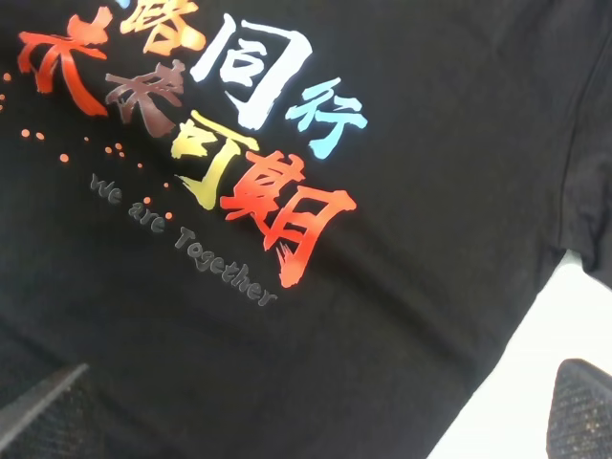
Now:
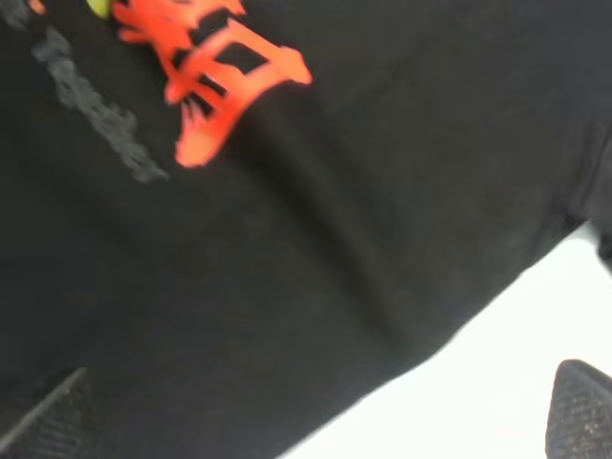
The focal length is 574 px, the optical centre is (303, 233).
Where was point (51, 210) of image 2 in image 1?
[207, 340]
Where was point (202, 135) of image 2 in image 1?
[293, 263]
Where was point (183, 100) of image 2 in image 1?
[276, 245]
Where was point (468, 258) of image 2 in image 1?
[495, 297]
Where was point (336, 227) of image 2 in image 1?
[398, 299]
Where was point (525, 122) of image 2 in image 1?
[502, 197]
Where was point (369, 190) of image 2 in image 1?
[413, 269]
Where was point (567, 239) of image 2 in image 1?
[560, 265]
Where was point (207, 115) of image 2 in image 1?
[293, 250]
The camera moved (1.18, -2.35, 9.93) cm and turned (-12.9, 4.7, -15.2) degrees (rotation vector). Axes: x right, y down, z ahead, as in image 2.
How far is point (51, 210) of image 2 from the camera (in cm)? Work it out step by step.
Same point in image 1: (207, 340)
Lens distortion: small
Corrected for the turn = (207, 340) rotated by (12.9, -4.7, 15.2) degrees = (152, 176)
Shift in x = 152 - 51 = 101 px
Pixels from centre = 152 - 303 = -151 px
Depth = (focal length * move right - pixels from centre * move ahead) / shift = (574 * 1.18 - (-151) * 9.93) / 101 = (677.32 - (-1499.43)) / 101 = 2176.75 / 101 = 21.6 cm
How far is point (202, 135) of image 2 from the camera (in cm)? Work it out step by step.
Same point in image 1: (293, 263)
Lens distortion: small
Corrected for the turn = (293, 263) rotated by (12.9, -4.7, 15.2) degrees = (255, 124)
Shift in x = 255 - 202 = 53 px
Pixels from centre = 255 - 303 = -48 px
Depth = (focal length * move right - pixels from centre * move ahead) / shift = (574 * 1.18 - (-48) * 9.93) / 53 = (677.32 - (-476.64)) / 53 = 1153.96 / 53 = 21.8 cm
